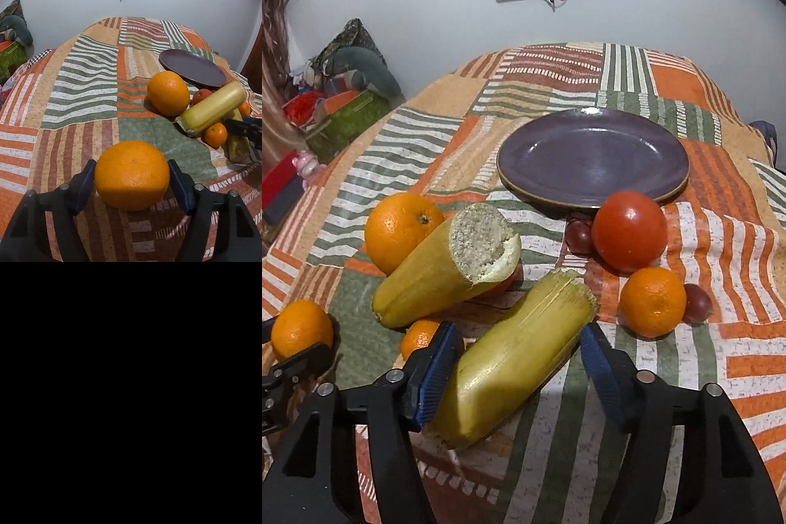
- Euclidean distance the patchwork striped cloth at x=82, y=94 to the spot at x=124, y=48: 0.239 m
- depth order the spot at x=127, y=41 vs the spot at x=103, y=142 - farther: The spot at x=127, y=41
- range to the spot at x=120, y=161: 0.089 m
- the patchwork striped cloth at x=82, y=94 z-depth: 0.198 m
